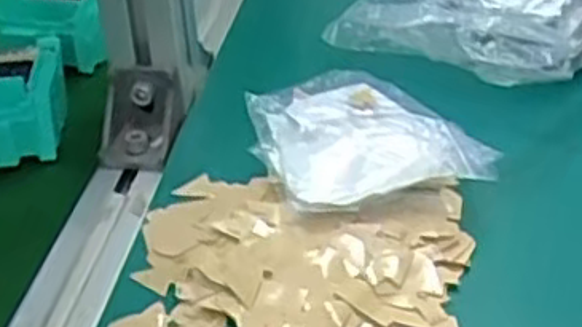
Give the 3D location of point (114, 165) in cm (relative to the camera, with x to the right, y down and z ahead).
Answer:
(-9.4, 0.1, 49.9)

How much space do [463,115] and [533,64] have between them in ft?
0.164

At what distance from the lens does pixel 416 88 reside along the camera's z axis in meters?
0.540

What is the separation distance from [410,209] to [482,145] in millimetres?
68

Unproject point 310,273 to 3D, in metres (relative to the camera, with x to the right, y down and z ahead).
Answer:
(0.009, 0.049, 0.413)

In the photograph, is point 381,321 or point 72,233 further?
point 72,233

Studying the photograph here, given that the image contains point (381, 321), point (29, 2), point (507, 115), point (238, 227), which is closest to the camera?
point (381, 321)

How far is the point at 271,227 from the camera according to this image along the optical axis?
43.5cm

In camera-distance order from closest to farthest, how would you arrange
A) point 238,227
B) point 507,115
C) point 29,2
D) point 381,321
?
1. point 381,321
2. point 238,227
3. point 507,115
4. point 29,2

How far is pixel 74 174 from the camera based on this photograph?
1.681ft

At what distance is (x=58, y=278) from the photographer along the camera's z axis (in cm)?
42.6

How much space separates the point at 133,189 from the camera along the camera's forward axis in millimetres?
487

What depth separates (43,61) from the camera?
0.524 m

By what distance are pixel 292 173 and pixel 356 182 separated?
0.119ft

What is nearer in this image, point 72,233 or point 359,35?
point 72,233

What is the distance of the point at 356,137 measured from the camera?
46.0 cm

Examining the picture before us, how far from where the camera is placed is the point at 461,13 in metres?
0.540

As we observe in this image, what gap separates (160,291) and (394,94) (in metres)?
0.194

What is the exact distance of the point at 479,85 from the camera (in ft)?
1.779

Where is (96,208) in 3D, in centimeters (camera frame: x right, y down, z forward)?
(-9.7, 2.2, 47.1)

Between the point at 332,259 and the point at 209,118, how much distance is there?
14.0cm

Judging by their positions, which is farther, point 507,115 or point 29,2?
point 29,2

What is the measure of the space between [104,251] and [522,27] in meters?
0.261
